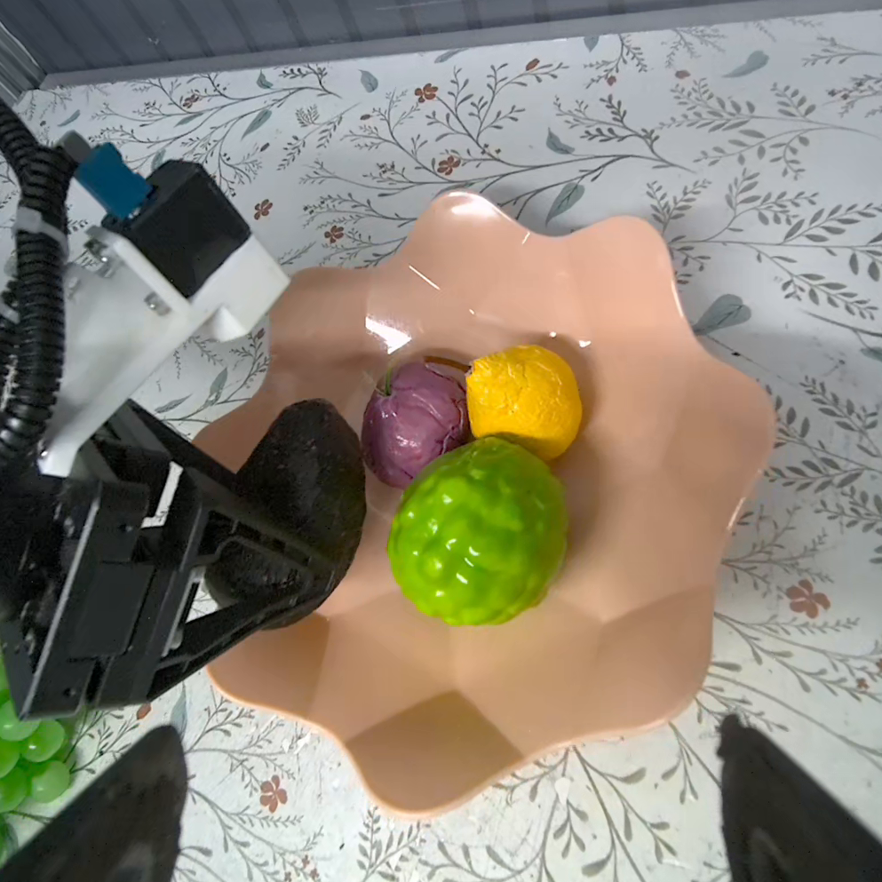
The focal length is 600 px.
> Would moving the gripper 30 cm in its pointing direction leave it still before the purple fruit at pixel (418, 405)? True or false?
False.
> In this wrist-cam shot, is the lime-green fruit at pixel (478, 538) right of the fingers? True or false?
True.
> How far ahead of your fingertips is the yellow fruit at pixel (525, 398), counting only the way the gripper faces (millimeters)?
171
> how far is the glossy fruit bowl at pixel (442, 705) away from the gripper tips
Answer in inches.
6.2
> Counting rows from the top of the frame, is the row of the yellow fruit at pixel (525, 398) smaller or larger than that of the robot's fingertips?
Smaller.
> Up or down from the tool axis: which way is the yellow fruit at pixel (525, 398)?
down
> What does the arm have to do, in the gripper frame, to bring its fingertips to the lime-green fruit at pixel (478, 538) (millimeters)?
right by 10, down by 46, forward by 113
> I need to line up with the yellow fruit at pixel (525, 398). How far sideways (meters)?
right by 0.032
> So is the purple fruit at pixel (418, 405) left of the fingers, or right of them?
left
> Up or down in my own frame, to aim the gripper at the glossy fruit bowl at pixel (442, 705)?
down
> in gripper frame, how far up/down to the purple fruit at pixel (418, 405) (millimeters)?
down by 29
